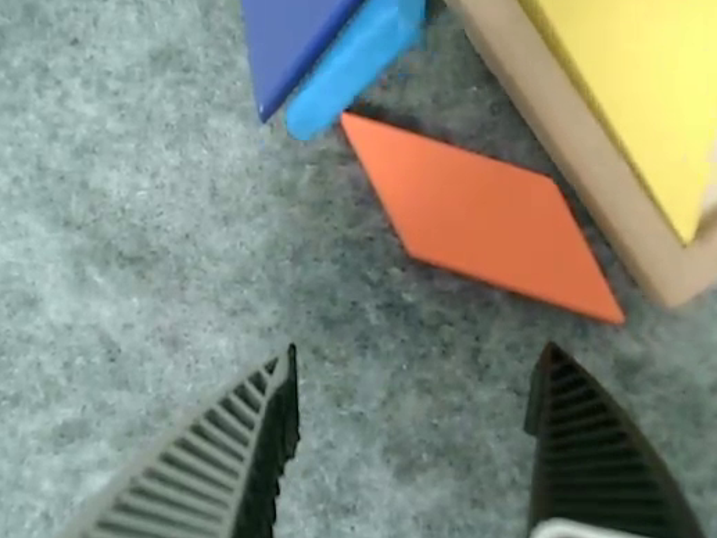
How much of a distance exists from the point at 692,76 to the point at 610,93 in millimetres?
17

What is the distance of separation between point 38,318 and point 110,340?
18mm

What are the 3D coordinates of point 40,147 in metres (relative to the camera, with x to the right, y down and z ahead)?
(-0.073, -0.028, 0.147)

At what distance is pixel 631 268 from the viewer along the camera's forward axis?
13.5cm

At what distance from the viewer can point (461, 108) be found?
14.2 centimetres

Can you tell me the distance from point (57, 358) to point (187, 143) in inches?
2.35

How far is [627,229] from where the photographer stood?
0.420ft

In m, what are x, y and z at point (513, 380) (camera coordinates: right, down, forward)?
(0.036, 0.026, 0.144)

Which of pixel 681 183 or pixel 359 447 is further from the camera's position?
pixel 359 447

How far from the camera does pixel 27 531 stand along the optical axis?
6.03 inches

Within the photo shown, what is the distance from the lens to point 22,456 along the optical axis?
15.2 centimetres

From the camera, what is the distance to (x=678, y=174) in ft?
0.408

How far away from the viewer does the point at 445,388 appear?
0.476 feet

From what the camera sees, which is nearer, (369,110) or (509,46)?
(509,46)

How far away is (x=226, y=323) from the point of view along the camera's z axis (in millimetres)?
148

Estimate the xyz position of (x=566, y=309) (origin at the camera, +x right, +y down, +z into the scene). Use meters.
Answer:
(0.048, 0.009, 0.143)

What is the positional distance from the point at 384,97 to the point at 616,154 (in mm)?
52

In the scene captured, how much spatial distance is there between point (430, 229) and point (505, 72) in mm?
35

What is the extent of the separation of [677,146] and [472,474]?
0.275 feet

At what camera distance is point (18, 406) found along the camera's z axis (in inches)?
5.97
